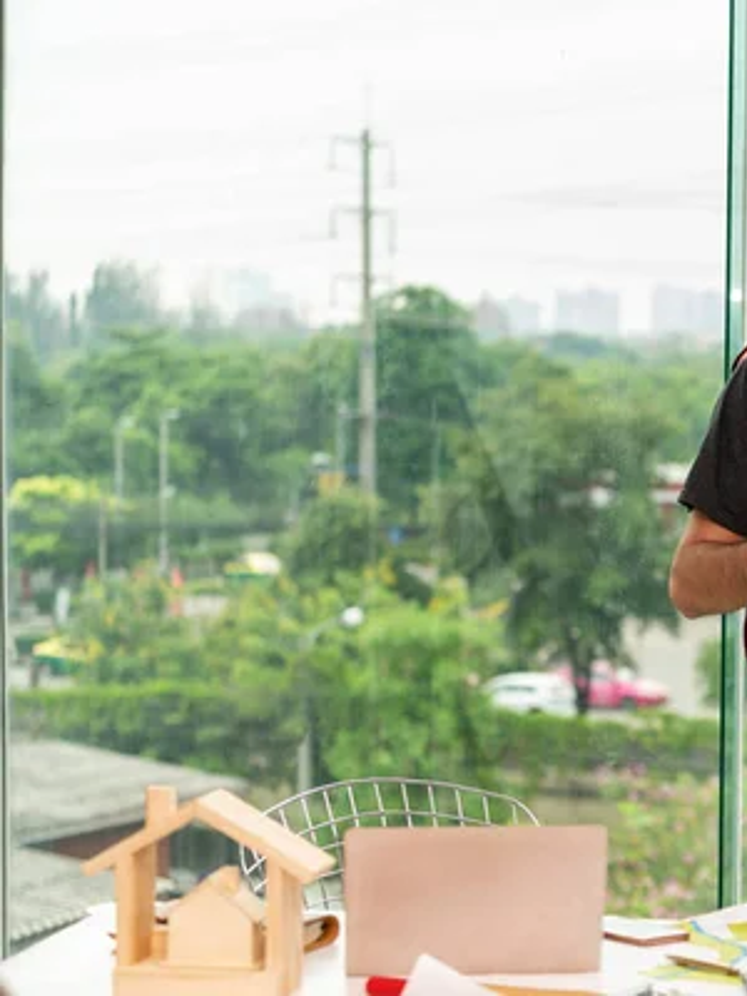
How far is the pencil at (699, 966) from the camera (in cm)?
516.6
